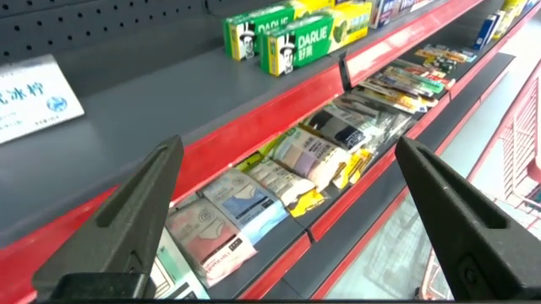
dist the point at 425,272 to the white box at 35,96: 123 centimetres
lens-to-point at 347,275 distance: 112 centimetres
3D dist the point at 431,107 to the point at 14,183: 117 centimetres
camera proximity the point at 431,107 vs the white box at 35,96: The white box at 35,96
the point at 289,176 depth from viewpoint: 74 centimetres
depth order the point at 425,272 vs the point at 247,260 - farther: The point at 425,272
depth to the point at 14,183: 22 centimetres
